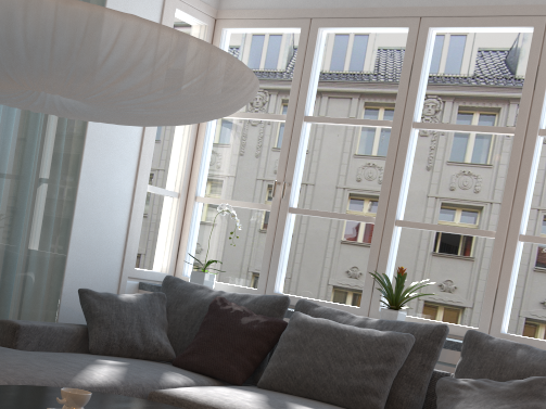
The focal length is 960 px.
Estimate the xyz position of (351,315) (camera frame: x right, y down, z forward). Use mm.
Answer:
(384, 543, 4699)

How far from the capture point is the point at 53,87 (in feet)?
10.3

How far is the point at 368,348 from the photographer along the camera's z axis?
434 cm

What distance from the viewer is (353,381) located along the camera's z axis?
4260 mm

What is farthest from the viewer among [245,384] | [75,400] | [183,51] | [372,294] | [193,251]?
[193,251]

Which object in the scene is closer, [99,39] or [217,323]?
[99,39]

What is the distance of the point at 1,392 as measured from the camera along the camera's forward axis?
2.94m

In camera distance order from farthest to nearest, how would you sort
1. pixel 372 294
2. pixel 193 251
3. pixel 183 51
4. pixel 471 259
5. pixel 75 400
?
pixel 471 259, pixel 193 251, pixel 372 294, pixel 183 51, pixel 75 400

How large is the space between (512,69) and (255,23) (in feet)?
192

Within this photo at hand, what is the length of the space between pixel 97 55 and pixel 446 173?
61853 mm

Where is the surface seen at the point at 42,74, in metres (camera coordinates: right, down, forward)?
(-0.71, -0.40, 3.02)

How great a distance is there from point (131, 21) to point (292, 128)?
291 cm

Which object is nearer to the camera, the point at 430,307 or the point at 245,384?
the point at 245,384

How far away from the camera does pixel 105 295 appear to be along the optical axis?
16.3ft

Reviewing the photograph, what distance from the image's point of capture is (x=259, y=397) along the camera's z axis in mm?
4122

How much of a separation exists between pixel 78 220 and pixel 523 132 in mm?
2384

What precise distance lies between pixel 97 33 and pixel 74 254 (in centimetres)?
260

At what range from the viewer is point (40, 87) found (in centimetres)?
316

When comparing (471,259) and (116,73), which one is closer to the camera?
(116,73)

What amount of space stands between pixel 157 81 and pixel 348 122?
2573 mm

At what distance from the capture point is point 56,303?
5181 mm

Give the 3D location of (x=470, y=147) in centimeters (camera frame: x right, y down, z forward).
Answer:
(1264, -358, 6302)

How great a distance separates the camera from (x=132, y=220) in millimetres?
5628
